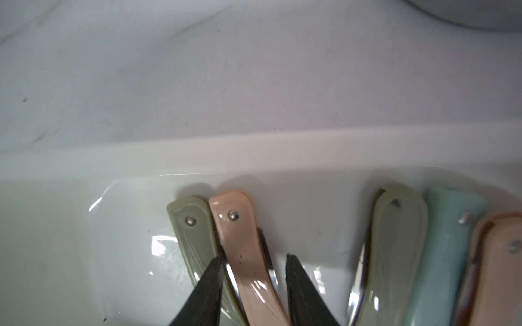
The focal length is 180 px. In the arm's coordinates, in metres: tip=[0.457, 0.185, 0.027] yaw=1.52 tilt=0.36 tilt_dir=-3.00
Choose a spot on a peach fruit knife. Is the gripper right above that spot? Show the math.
Peach fruit knife: at (242, 242)
Spot straight below the gripper: (255, 267)
Gap right in the picture ~ -0.007 m
Gap up in the picture ~ 0.013 m
Picture right, in the arm's axes = (cos(yaw), sin(yaw)) = (cos(1.52), sin(1.52)) = (0.051, 0.999)
Picture up, in the arm's axes = (-sin(yaw), cos(yaw)) = (-0.999, 0.051)
Move = gap right * picture right + gap up * picture up = -0.007 * (0.051, 0.999) + 0.013 * (-0.999, 0.051) = (-0.013, -0.006) m
Goal = tip + move = (0.457, 0.185) + (-0.013, -0.006) = (0.444, 0.179) m
Distance to move = sqrt((-0.013)**2 + (-0.006)**2) = 0.014 m
Lined up (within 0.02 m)? 0.014 < 0.02, so yes
